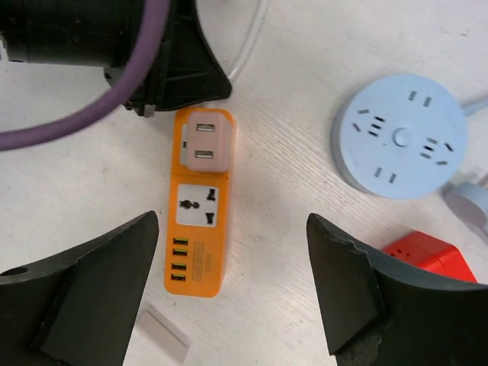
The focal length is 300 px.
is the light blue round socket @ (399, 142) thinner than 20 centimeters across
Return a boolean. True
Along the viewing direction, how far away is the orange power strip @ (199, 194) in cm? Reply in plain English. The camera is separated from the orange power strip @ (199, 194) by 24.6 centimeters.
